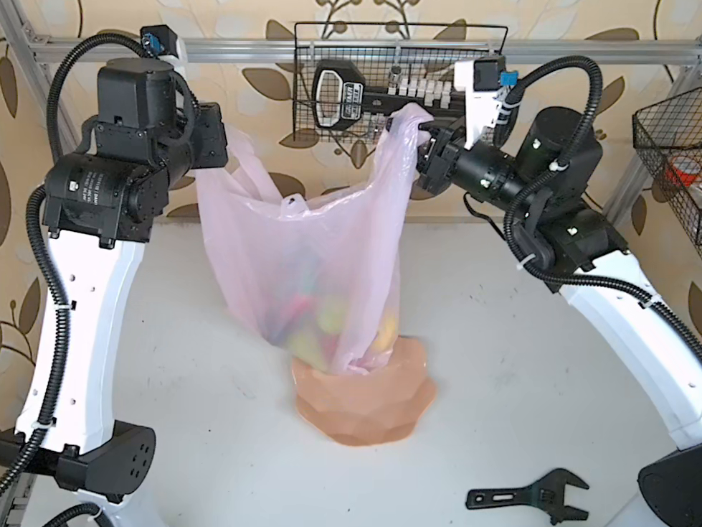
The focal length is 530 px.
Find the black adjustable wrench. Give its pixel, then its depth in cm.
(548, 490), 83.4 cm
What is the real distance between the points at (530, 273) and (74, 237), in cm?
42.5
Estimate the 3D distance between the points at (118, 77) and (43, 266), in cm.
16.4
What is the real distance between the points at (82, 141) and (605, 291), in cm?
49.2
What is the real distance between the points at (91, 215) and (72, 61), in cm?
21.9
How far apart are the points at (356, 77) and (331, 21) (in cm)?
15.7
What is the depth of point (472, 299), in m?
1.09
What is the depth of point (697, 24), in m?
0.91
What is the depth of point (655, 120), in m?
0.87
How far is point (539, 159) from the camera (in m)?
0.51
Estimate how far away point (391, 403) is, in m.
0.92
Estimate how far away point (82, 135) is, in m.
0.46
